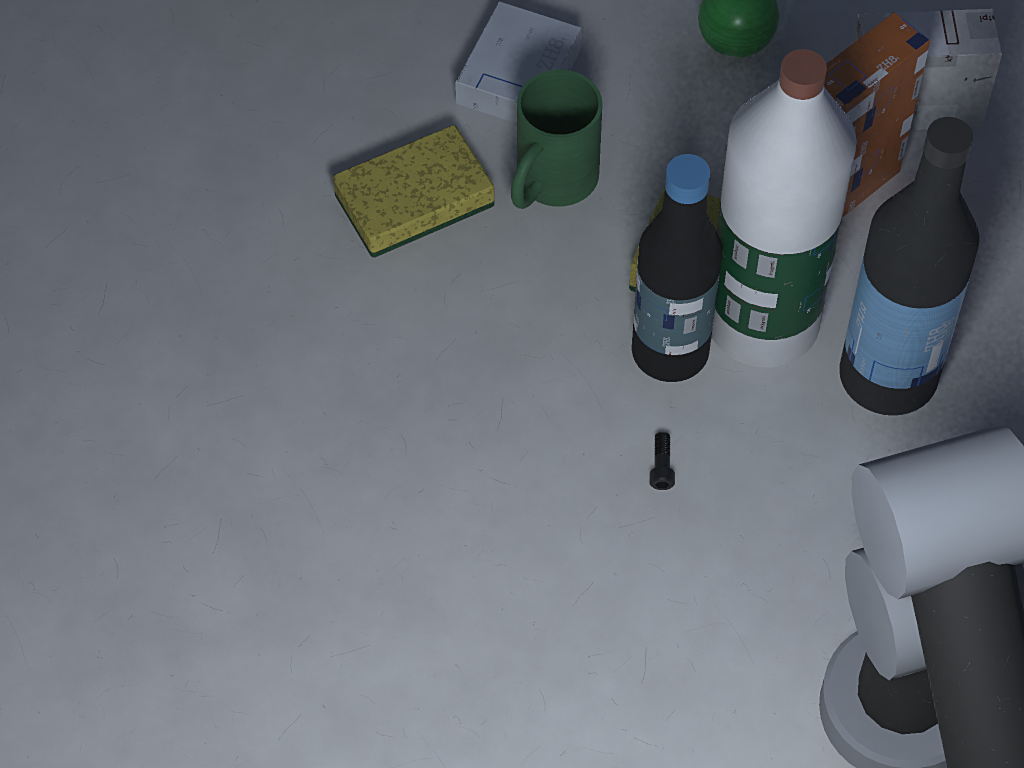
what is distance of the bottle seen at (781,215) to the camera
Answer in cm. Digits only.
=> 162
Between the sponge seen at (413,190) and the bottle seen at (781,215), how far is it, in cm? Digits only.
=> 35
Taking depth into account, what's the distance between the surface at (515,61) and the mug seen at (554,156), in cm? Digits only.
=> 13
